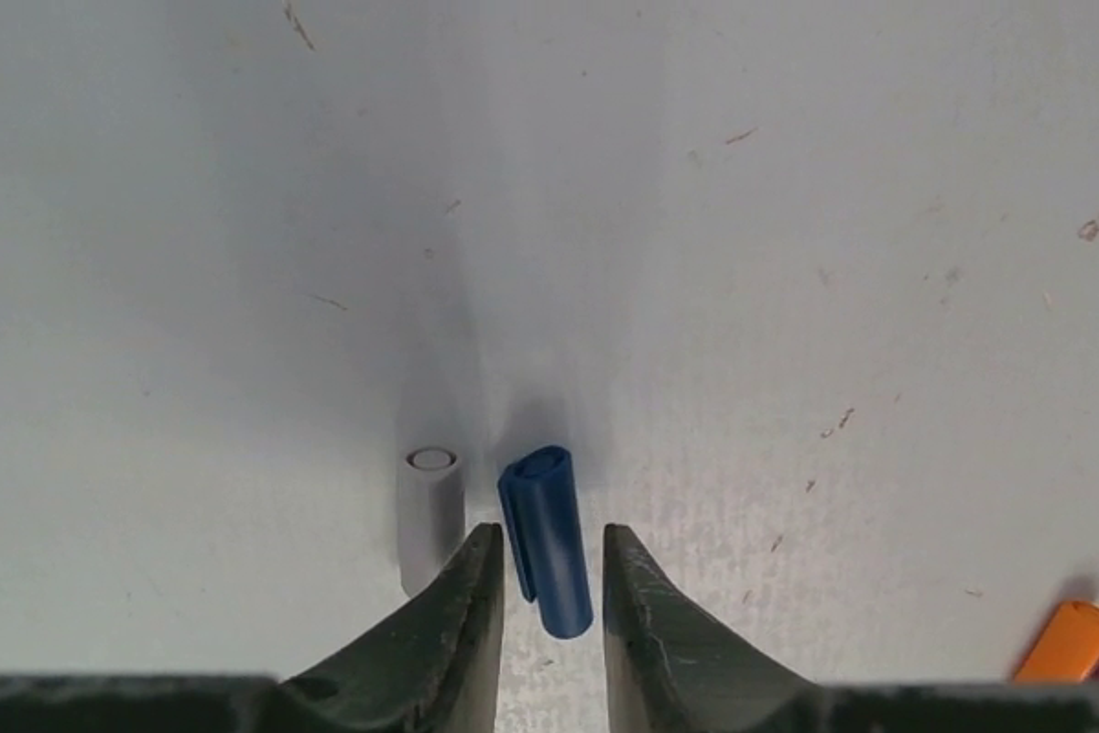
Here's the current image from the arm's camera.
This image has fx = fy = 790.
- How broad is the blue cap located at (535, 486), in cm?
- 1.4 centimeters
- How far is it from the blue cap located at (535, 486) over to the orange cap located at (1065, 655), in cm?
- 14.7 centimeters
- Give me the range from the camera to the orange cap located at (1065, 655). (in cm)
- 19.5 centimeters
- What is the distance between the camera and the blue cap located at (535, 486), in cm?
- 14.5 centimeters
